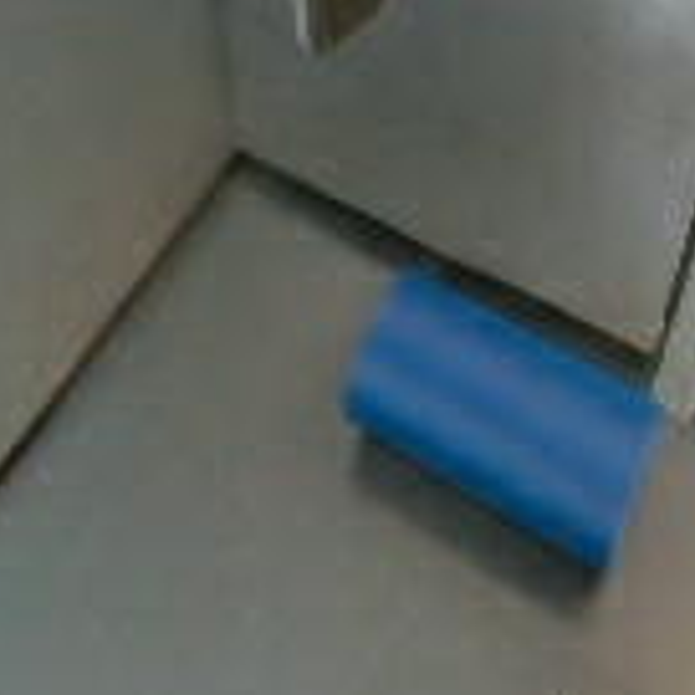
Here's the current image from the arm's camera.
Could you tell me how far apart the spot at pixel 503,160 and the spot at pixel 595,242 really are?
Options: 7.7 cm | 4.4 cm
4.4 cm

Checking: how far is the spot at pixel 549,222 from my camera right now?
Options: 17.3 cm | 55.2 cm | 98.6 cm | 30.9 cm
30.9 cm

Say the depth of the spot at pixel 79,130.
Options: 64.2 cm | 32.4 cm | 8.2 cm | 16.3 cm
32.4 cm

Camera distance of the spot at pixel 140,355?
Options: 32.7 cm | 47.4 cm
32.7 cm

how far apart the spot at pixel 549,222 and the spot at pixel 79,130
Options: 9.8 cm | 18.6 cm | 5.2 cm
18.6 cm

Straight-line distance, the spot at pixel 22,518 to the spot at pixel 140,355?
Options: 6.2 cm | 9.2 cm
6.2 cm

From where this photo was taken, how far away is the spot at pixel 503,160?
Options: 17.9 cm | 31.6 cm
31.6 cm

